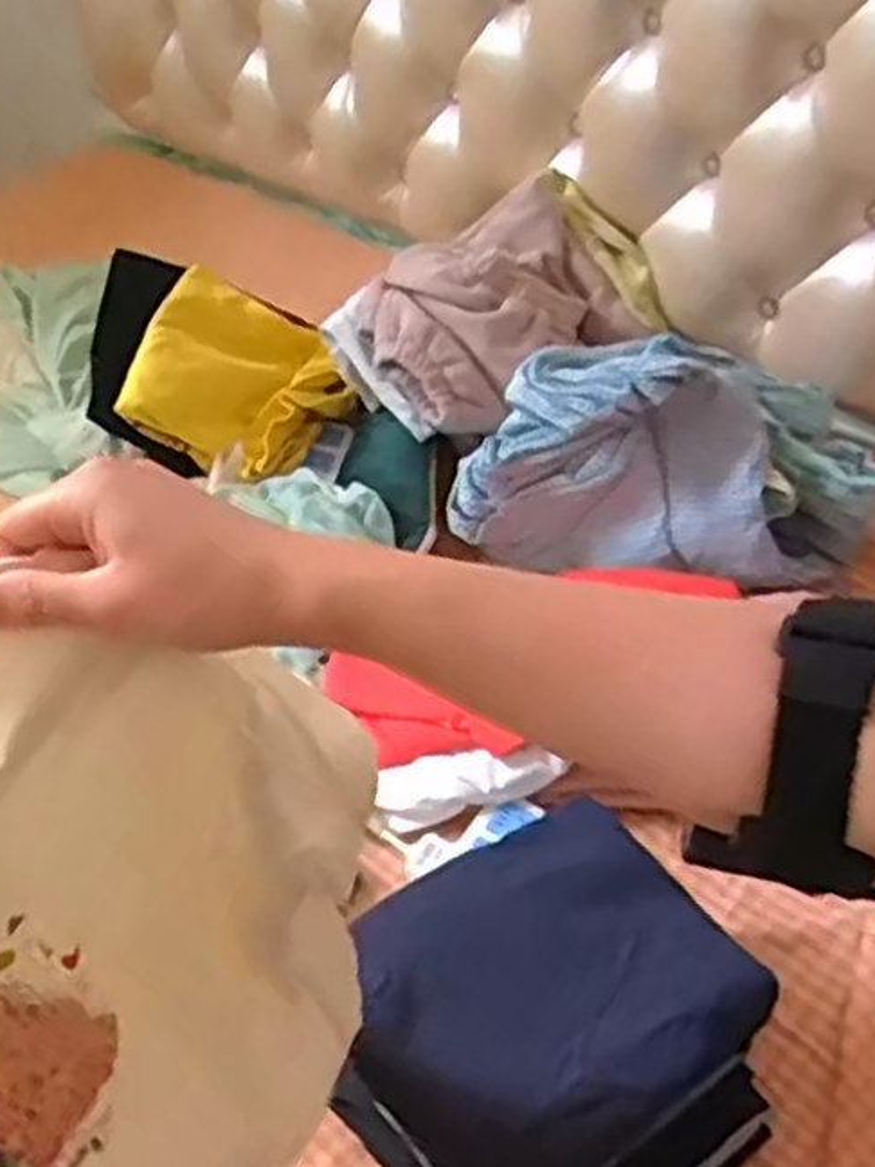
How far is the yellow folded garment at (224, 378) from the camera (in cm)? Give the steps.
Edge pixels: (89, 406), (358, 405)
True size ≈ 31.4 cm
Size in pixels = √((358 - 89)² + (406 - 405)²) = 269 px
Focal length ≈ 1160 px
Distance from the camera = focal length × true size / size in pixels = 1160 × 31.4 / 269 = 135.4 cm
